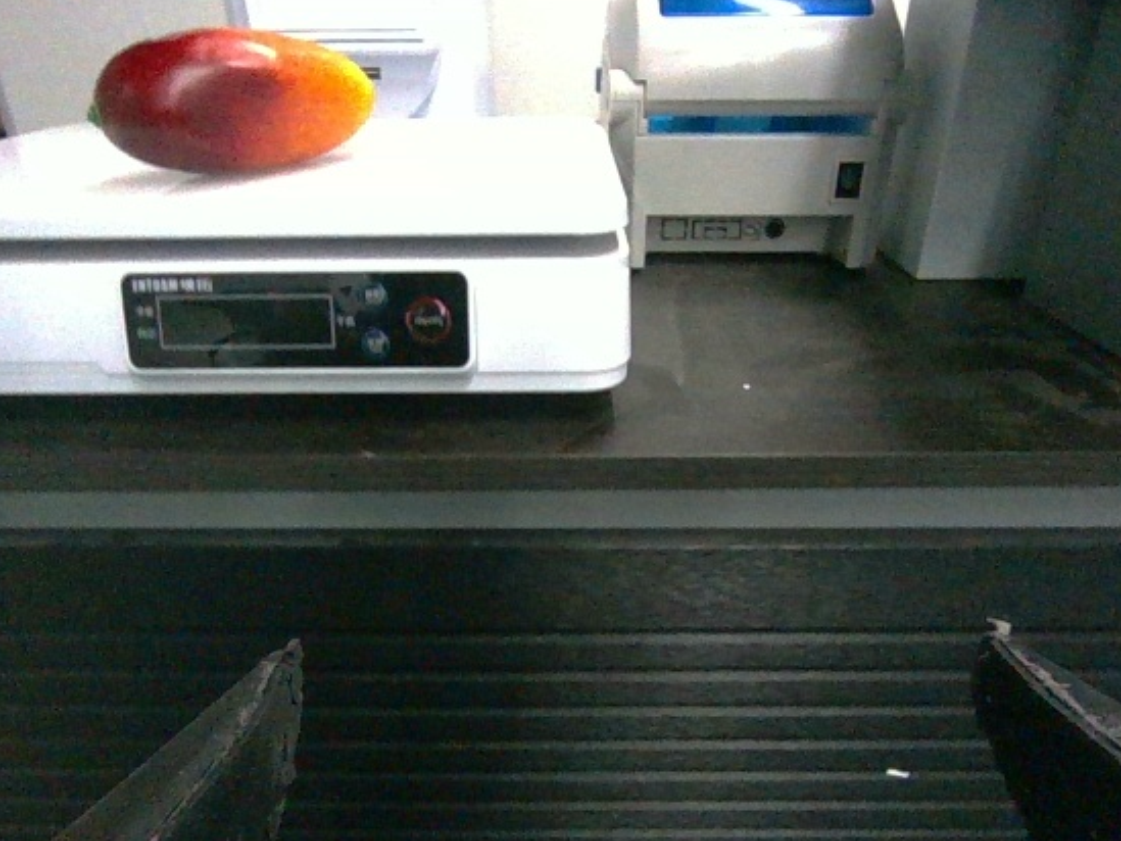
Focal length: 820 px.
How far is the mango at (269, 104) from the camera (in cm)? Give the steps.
Actual size ≈ 11.6 cm
Edges: (96, 89), (371, 114)
Apparent size = √((371 − 96)² + (114 − 89)²) = 276 px
Distance from the camera = focal length × actual size ÷ apparent size = 820 × 11.6 ÷ 276 = 34.5 cm
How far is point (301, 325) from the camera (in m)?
0.313
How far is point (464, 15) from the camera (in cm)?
58.3
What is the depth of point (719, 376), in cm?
39.5
